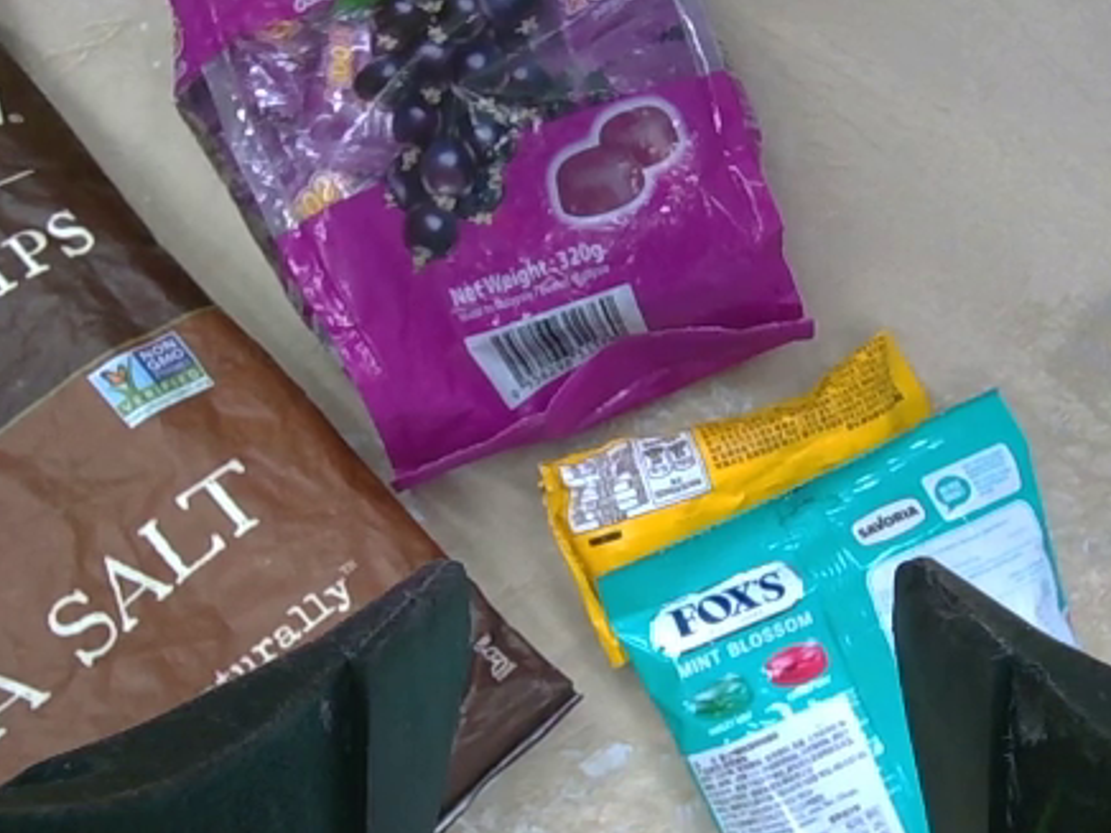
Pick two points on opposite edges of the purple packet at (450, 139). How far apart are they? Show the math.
Actual size ≈ 12.8 cm
Edge pixels: (249, 222), (709, 33)
Apparent size = sqrt((709 - 249)^2 + (222 - 33)^2) = 497 px
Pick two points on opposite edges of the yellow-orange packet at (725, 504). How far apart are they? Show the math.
Actual size ≈ 12.0 cm
Edge pixels: (572, 570), (925, 418)
Apparent size = sqrt((925 - 572)^2 + (570 - 418)^2) = 384 px
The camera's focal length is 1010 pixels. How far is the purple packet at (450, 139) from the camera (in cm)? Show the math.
Distance = focal length * actual size / apparent size = 1010 * 12.8 / 497 = 26.0 cm
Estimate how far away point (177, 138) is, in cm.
29.8
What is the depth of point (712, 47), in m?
0.265
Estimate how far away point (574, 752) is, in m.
0.306
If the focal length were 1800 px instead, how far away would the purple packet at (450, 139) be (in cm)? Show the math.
Distance = focal length * actual size / apparent size = 1800 * 12.8 / 497 = 46.4 cm
